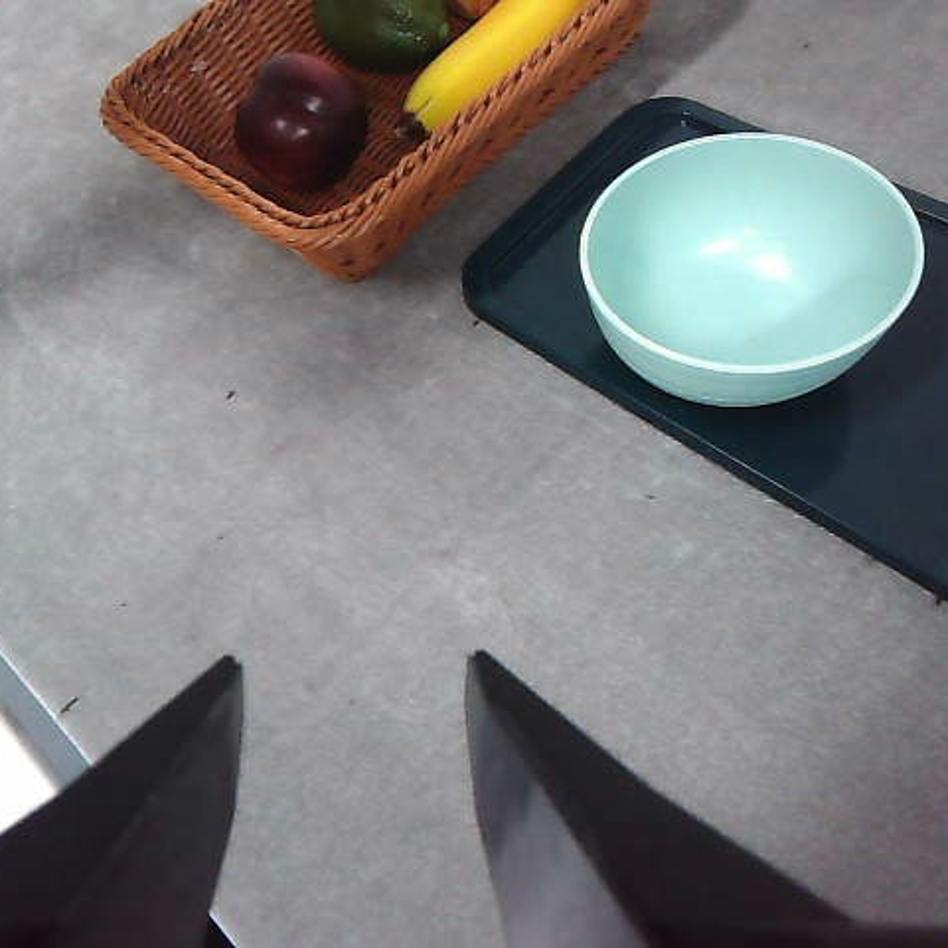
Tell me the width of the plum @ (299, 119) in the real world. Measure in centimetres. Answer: 6.3 centimetres
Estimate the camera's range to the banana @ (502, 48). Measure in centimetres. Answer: 42.9 centimetres
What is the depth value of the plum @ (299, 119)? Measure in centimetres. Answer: 43.2 centimetres
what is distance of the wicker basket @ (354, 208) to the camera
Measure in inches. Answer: 15.0 inches
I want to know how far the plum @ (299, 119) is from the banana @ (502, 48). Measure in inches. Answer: 4.1 inches
